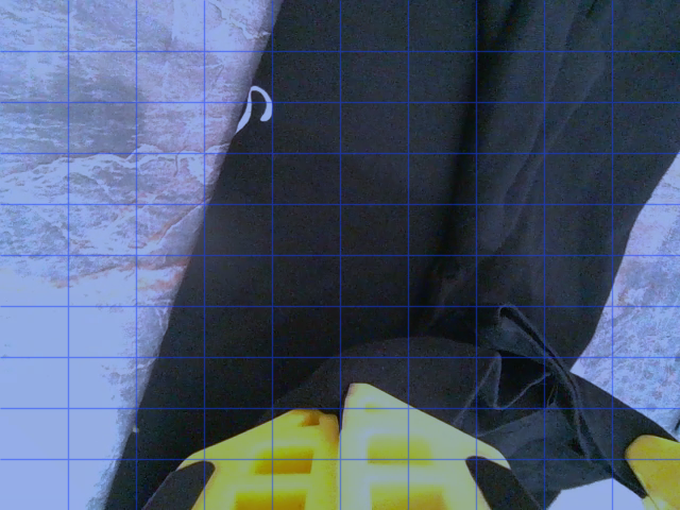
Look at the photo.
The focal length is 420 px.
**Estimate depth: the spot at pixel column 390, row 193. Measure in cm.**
~17.1 centimetres

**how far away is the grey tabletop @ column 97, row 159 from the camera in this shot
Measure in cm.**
~11.9 centimetres

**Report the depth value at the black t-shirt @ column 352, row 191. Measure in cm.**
~16.2 centimetres

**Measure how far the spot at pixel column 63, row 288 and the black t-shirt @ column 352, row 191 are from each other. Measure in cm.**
~10.2 centimetres

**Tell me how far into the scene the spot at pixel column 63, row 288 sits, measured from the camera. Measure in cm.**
~12.3 centimetres

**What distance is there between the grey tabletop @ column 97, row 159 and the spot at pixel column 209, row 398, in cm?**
~9.1 centimetres

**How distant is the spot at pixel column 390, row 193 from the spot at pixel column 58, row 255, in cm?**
~11.8 centimetres

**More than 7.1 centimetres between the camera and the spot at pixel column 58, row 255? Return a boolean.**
true

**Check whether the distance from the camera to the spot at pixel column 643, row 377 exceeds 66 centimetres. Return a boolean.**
false

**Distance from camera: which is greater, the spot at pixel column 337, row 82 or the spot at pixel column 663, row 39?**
the spot at pixel column 663, row 39

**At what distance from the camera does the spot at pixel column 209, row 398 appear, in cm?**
~15.5 centimetres

